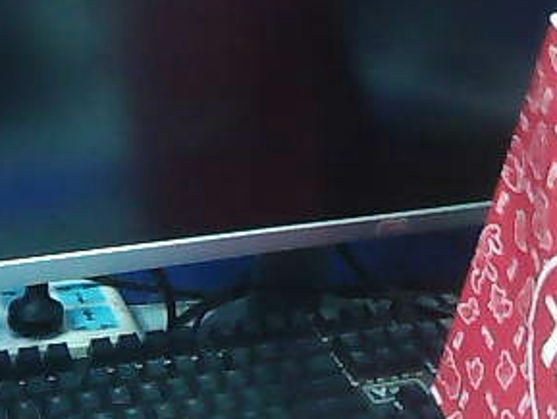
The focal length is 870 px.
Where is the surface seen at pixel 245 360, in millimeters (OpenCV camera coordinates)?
(-22, 101, 584)

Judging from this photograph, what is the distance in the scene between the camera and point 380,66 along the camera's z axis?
1.760 feet

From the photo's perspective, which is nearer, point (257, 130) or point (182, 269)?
point (257, 130)

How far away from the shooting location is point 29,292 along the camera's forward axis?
1.986ft

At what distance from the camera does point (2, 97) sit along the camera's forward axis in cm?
42.6

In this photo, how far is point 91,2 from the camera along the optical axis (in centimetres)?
43.1

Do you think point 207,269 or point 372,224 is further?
point 207,269

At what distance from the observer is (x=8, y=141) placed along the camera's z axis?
17.20 inches

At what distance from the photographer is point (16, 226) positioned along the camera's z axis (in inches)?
17.95

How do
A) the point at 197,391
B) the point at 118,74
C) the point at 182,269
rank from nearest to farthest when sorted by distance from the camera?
the point at 118,74 < the point at 197,391 < the point at 182,269

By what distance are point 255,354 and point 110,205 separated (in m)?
0.169

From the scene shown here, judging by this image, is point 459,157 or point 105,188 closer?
point 105,188

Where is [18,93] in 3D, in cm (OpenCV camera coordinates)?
(-13.1, -5.8, 43.0)

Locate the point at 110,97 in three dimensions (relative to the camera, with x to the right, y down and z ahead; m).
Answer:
(-0.088, -0.059, 0.455)

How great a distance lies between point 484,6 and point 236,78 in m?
0.174

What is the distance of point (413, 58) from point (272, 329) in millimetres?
209

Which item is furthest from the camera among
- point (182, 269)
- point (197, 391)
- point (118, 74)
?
point (182, 269)

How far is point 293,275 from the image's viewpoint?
2.183 ft

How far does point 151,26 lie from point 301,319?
264mm

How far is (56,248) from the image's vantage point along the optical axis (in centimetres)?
47.2

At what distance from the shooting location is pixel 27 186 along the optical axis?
451mm

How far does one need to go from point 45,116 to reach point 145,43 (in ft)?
0.214

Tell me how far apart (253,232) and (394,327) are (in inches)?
6.36
